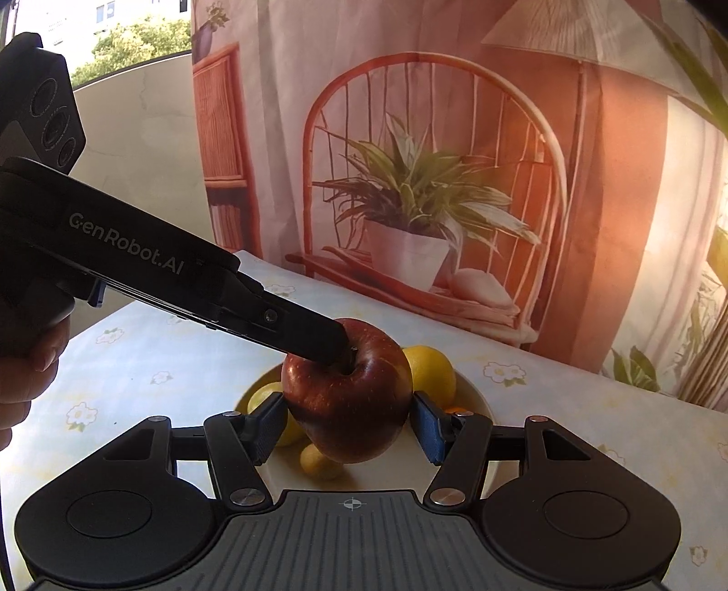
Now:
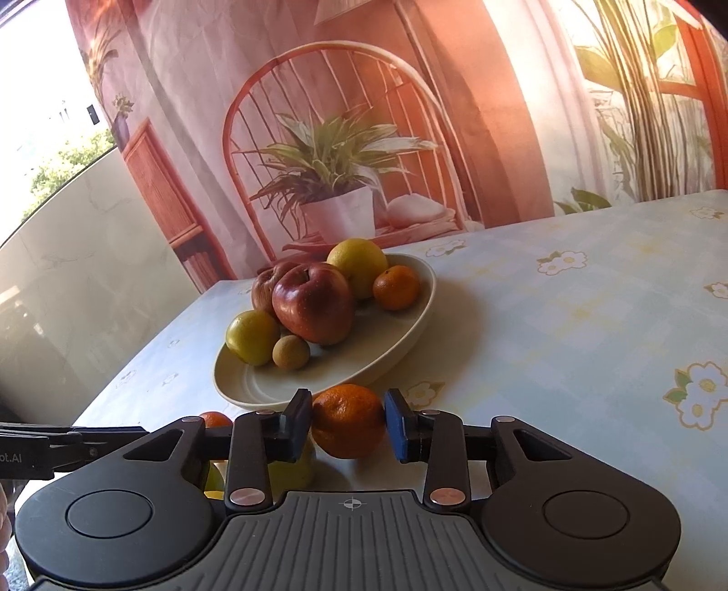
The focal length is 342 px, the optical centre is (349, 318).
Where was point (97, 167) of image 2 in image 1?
[164, 66]
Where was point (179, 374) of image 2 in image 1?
[174, 378]
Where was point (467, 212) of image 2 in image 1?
[530, 317]
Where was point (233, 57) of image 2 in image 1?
[367, 25]
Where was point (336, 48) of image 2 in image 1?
[493, 83]
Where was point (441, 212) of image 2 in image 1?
[507, 304]
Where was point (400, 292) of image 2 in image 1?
hidden
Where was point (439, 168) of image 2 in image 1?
[529, 264]
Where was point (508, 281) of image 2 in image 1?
hidden
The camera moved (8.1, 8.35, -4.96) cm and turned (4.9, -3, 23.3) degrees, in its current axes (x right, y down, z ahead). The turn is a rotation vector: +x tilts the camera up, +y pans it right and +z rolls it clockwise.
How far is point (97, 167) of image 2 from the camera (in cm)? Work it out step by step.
Match in image 1: (164, 66)
Lens distortion: too large to triangulate
Depth by eye ~ 76.0 cm
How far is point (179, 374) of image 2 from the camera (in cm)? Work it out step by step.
Match in image 1: (174, 378)
Lens distortion: too large to triangulate
Depth by eye ~ 35.8 cm
